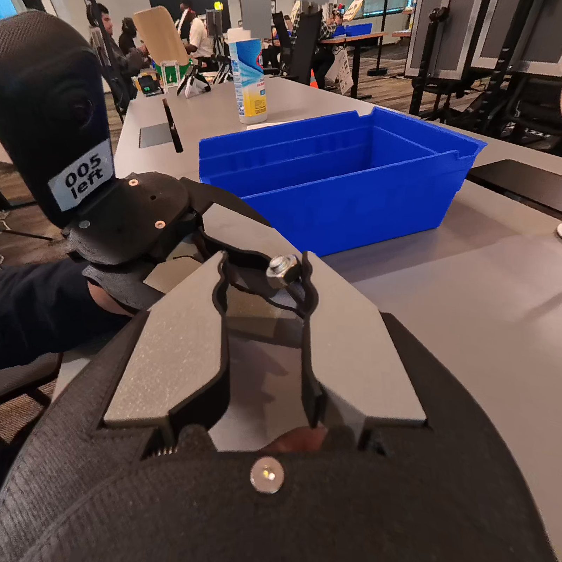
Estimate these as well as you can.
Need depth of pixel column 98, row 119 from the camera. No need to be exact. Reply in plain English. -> Roughly 13 cm from the viewpoint.
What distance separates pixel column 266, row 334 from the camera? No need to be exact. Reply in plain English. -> About 14 cm from the camera.
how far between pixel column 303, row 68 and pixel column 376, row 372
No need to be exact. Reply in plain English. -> 240 cm
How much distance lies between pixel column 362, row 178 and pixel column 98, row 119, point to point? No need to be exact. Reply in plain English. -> Looks like 22 cm.
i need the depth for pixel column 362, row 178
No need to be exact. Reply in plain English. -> 28 cm.
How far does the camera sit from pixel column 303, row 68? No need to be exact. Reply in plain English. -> Roughly 195 cm from the viewpoint.
